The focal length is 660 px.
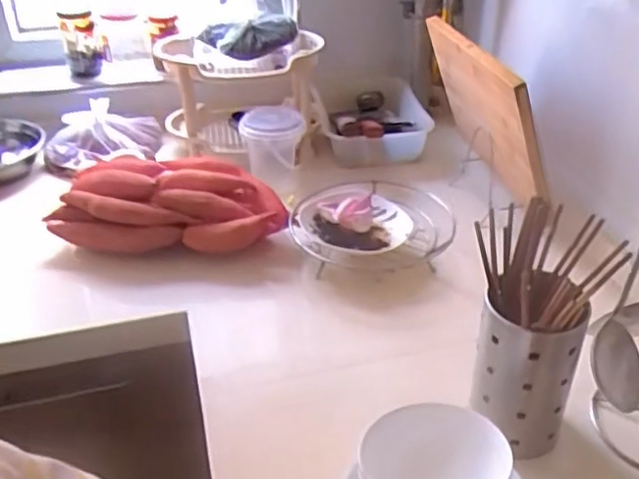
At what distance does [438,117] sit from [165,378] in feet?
2.627

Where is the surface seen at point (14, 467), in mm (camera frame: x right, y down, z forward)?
(-147, 110, 334)

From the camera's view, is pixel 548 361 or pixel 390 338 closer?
pixel 548 361

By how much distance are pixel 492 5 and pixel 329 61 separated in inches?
12.94

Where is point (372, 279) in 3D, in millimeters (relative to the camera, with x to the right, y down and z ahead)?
(72, 54, 887)

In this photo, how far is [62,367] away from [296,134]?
1.541 ft

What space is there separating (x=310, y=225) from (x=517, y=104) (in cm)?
33.0

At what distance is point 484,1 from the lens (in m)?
1.233

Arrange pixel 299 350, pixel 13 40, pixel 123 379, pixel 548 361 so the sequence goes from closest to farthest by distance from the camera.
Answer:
pixel 548 361 → pixel 299 350 → pixel 123 379 → pixel 13 40

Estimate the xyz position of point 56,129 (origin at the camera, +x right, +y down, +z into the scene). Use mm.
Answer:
(-449, -189, 1171)

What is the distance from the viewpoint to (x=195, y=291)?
901mm

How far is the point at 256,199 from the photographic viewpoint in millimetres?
969

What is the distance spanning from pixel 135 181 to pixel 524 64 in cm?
85.9

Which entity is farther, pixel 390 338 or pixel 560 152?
pixel 560 152

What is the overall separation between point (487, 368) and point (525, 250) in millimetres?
121

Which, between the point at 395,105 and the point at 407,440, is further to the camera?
the point at 395,105

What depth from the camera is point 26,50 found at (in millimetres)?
1236

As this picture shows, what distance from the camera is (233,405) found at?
29.43 inches

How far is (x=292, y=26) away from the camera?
111.5cm

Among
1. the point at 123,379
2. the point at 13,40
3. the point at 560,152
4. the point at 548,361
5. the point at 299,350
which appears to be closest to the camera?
the point at 548,361

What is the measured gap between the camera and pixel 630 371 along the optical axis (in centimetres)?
65.8

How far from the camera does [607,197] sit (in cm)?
108.2

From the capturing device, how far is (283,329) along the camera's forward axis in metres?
0.838
